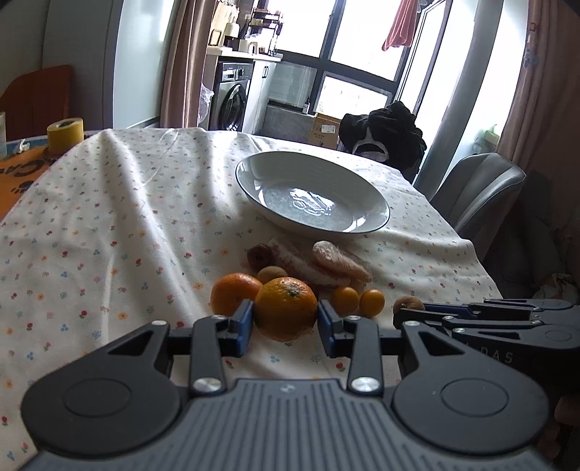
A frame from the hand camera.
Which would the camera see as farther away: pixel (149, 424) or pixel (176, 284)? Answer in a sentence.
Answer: Depth comparison of pixel (149, 424) and pixel (176, 284): the farther is pixel (176, 284).
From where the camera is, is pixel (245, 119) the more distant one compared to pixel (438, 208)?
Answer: Yes.
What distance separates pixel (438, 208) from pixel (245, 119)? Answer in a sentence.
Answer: Taking depth into account, pixel (438, 208) and pixel (245, 119) are 68.5in apart.
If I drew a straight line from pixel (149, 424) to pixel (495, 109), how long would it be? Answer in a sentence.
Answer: The estimated distance from pixel (495, 109) to pixel (149, 424) is 63.0in.
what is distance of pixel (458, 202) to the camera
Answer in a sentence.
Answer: Along the camera's viewing axis, pixel (458, 202) is 43.0in out.
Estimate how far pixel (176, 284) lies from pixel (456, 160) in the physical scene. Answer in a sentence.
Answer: Between pixel (456, 160) and pixel (176, 284), the distance is 56.2in.
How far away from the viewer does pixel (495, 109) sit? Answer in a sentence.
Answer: Measured from the camera, pixel (495, 109) is 37.1in away.
